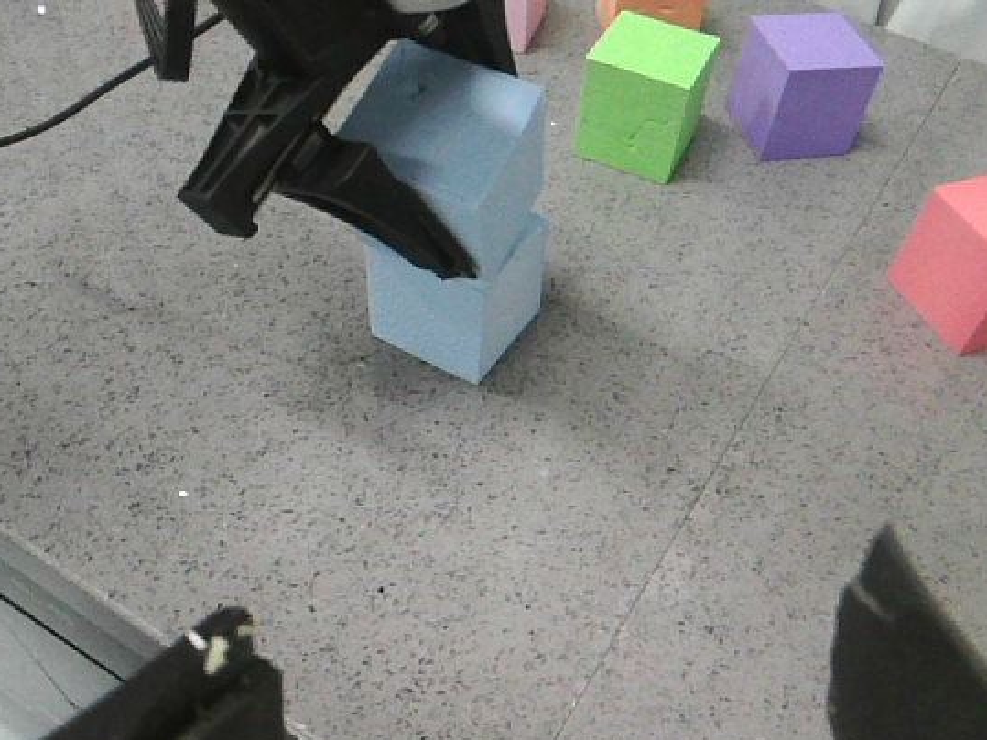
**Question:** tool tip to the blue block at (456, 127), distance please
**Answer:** roughly 258 millimetres

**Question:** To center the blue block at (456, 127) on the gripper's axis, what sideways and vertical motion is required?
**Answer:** left: 32 millimetres, up: 54 millimetres

